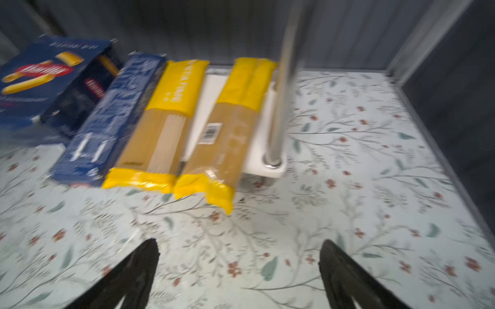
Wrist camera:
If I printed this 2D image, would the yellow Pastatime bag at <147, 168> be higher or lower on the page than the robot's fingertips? higher
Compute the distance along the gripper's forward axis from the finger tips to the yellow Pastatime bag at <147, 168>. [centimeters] 13.7 centimeters
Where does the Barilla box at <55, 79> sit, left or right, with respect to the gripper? left
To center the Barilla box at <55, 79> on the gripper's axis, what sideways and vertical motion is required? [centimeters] left 28.5 centimeters, up 6.1 centimeters
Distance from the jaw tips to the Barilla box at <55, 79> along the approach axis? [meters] 0.219 meters
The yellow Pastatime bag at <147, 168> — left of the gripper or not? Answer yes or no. yes
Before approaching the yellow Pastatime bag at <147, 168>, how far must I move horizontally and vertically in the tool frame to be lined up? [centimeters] left 12.7 centimeters, down 3.5 centimeters
